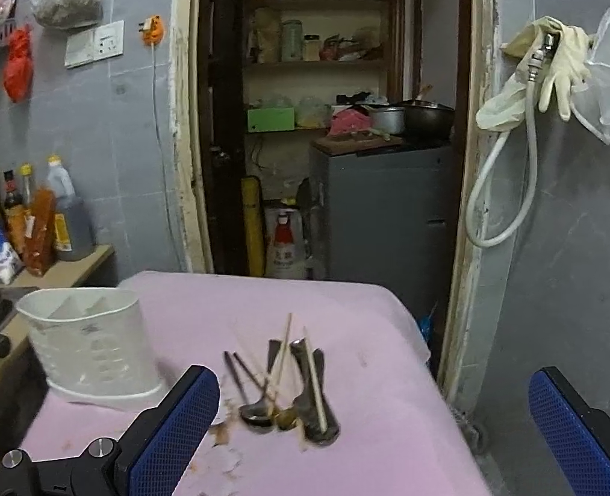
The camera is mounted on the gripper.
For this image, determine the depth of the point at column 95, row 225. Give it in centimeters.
86.3 cm
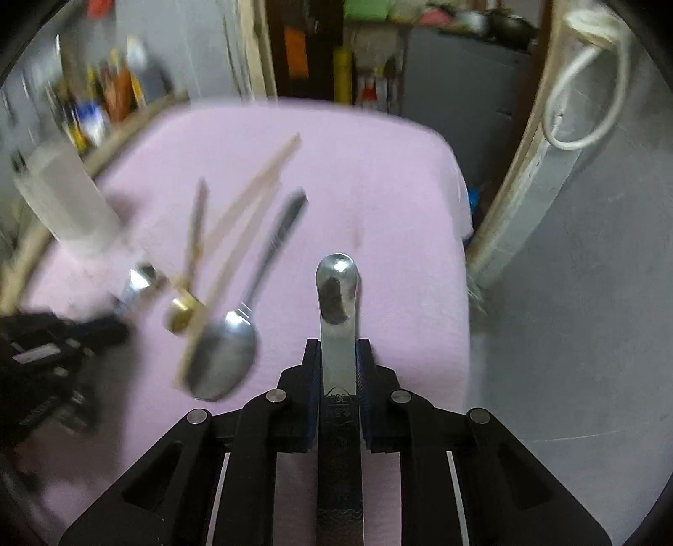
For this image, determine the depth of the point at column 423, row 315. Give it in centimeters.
14.3 cm
